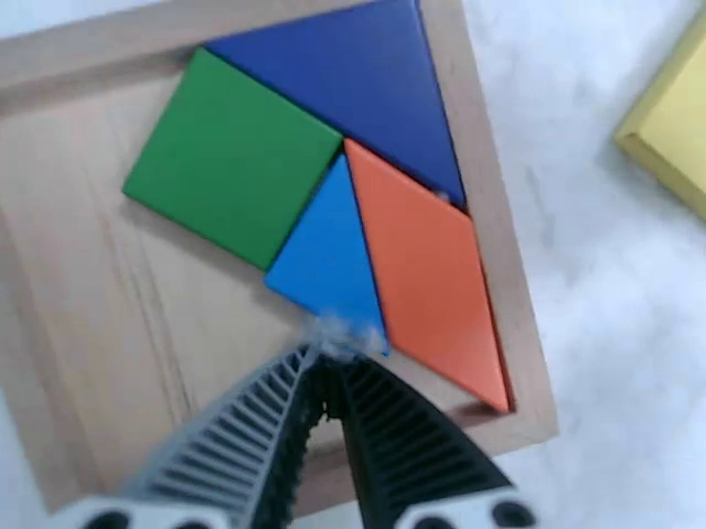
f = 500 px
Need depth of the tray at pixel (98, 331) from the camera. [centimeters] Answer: About 10.9 centimeters
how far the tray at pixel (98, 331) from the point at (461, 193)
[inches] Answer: About 3.3 inches
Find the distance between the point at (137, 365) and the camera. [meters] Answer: About 0.111 meters
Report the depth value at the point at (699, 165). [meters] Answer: About 0.108 meters
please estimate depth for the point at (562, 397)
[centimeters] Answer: About 12.0 centimeters
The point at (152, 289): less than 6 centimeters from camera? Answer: No
